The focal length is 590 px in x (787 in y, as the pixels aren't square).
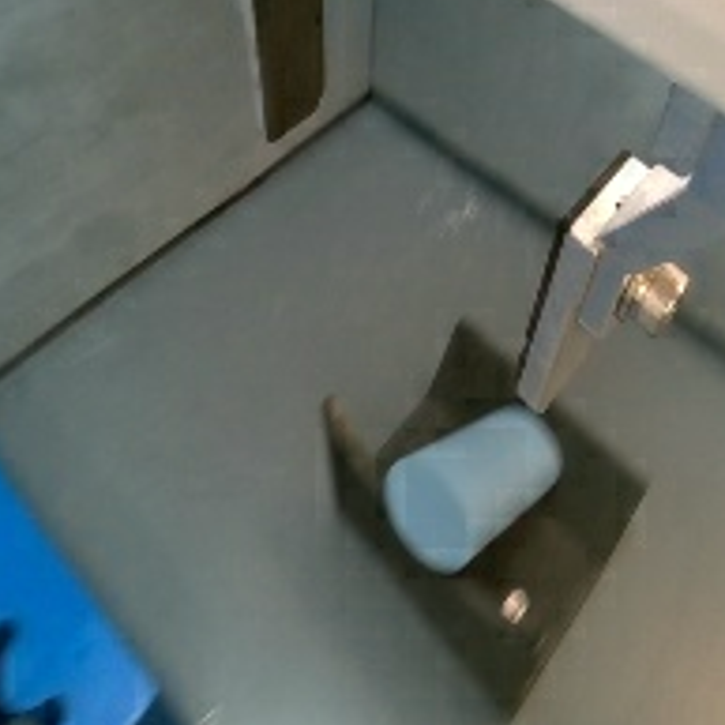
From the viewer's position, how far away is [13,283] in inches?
15.17

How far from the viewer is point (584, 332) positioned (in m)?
0.116

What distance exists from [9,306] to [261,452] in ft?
0.619

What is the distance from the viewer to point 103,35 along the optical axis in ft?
1.335

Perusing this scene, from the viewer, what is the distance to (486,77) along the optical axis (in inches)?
17.72

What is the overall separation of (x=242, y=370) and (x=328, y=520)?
0.101 meters

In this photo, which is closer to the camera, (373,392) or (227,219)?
(373,392)

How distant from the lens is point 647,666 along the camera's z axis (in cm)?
28.2

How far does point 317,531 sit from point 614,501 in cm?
15.5

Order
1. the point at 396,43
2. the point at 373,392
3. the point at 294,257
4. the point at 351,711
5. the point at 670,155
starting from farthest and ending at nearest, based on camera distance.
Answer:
the point at 396,43
the point at 294,257
the point at 373,392
the point at 351,711
the point at 670,155

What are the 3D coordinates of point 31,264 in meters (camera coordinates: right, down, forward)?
(-0.221, -0.049, 0.390)

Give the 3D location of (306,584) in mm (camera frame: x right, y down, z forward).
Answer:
(-29, 87, 311)

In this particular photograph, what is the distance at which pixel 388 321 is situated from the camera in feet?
1.291

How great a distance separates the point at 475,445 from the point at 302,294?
183 millimetres

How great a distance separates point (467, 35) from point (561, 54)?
0.078 m

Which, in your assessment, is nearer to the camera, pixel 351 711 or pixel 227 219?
pixel 351 711

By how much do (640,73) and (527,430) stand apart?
0.722ft

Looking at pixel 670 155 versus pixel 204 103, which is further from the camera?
pixel 204 103

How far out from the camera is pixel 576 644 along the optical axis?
0.947ft

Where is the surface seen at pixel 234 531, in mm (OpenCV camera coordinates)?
(-70, 70, 327)

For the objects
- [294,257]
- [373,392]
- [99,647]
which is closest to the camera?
[99,647]

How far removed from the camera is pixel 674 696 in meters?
0.275

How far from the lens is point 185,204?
0.436m
